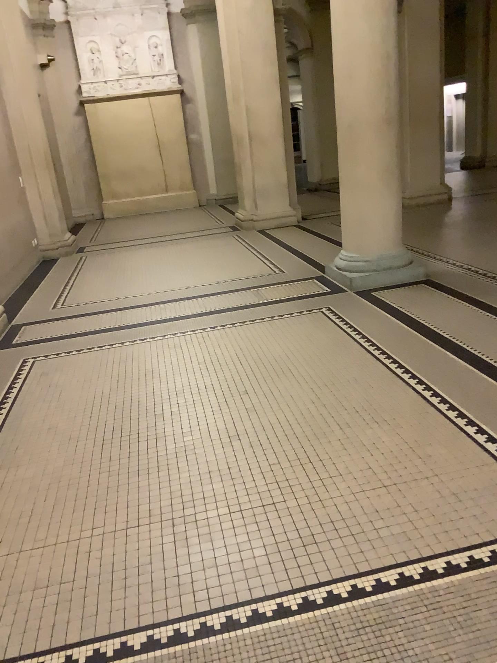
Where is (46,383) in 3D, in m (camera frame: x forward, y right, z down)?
(3.64, -1.33, 0.39)

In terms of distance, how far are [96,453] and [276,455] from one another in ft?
2.94

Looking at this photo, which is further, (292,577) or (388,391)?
(388,391)

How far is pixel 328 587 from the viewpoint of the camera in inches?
67.9

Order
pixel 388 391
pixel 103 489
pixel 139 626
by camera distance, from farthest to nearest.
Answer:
pixel 388 391
pixel 103 489
pixel 139 626

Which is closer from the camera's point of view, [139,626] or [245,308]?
[139,626]

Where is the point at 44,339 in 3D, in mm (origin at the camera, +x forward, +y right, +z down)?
(4512, -1669, 123)

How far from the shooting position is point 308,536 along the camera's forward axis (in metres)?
1.96

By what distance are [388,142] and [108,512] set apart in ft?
12.4

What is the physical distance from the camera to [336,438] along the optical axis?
2.58m

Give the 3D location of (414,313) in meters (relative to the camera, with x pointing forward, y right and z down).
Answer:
(4.11, 1.25, -0.08)

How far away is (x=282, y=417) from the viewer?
2826 millimetres

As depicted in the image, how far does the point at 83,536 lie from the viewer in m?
2.09

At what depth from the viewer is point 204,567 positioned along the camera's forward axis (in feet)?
6.15

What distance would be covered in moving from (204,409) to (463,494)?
4.64 ft

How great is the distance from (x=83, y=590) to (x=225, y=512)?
0.58 metres

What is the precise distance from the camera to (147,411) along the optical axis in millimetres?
3062

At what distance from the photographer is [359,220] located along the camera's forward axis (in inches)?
193

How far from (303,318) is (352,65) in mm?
2109

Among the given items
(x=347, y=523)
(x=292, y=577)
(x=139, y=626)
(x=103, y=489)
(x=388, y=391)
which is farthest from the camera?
(x=388, y=391)

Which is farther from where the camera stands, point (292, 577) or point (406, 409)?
point (406, 409)

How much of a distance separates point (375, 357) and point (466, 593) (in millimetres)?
1876

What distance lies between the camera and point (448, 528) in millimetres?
1908
